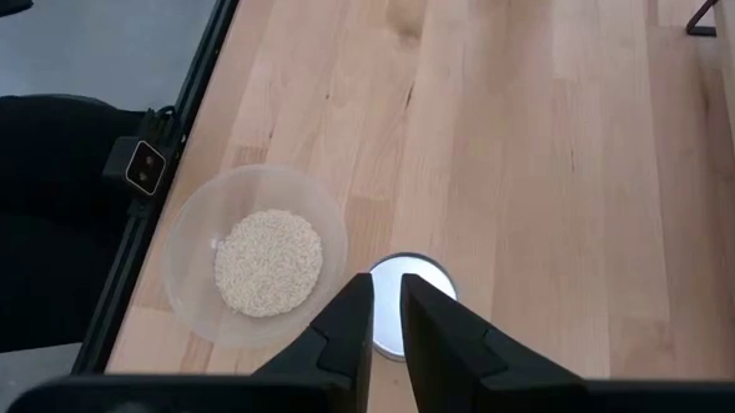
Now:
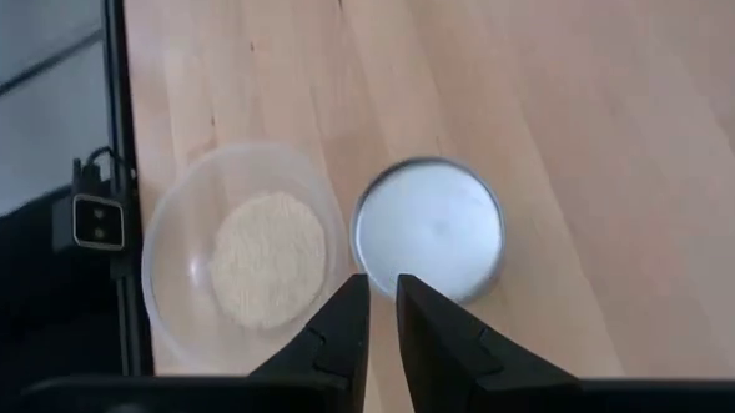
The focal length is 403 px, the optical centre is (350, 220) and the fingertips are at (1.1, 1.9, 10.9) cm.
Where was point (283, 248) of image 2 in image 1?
[286, 260]
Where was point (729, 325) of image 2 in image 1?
out of view
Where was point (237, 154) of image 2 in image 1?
[281, 173]
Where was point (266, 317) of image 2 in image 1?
[249, 305]
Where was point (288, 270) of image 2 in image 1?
[283, 277]
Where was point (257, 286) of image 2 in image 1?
[252, 278]
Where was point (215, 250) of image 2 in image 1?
[230, 234]
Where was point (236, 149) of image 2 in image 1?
[281, 168]
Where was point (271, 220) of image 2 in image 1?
[285, 234]
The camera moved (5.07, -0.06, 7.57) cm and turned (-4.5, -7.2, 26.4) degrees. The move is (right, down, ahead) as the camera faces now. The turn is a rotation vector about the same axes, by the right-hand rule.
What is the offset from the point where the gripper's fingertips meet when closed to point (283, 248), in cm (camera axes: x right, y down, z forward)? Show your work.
Match in image 1: (286, 260)
Lens distortion: small
Corrected for the turn = (286, 260) rotated by (4.5, 7.2, -26.4) degrees = (353, 242)
Parallax in x = 353 - 283 = 70 px
Pixels from centre = 353 - 350 = 3 px
Depth = (focal length * move right - pixels from centre * move ahead) / parallax = (403 * 5.07 - 3 * 7.57) / 70 = (2043.21 - 22.71) / 70 = 2020.5 / 70 = 28.9 cm
Right of the camera = (x - centre x) * depth / focal length = (283 - 350) * 28.9 / 403 = -4.8 cm
Down from the camera = (y - centre y) * depth / focal length = (248 - 220) * 28.9 / 403 = 2.0 cm
Offset = (right, down, depth) - fingertips = (-4.8, 2.0, 28.9) - (1.1, 1.9, 10.9) = (-5.9, 0.1, 18.0) cm
Would the fingertips close on that exact spot? no
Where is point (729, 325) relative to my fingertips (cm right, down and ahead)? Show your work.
Match in image 1: out of view, so can't triangulate
Depth ≈ 20.8 cm
Right of the camera ≈ 19.8 cm
Down from the camera ≈ 5.5 cm
Offset = (right, down, depth) - fingertips = (19.8, 5.5, 20.8) - (1.1, 1.9, 10.9) = (18.7, 3.6, 9.9) cm
Would the fingertips close on that exact spot? no
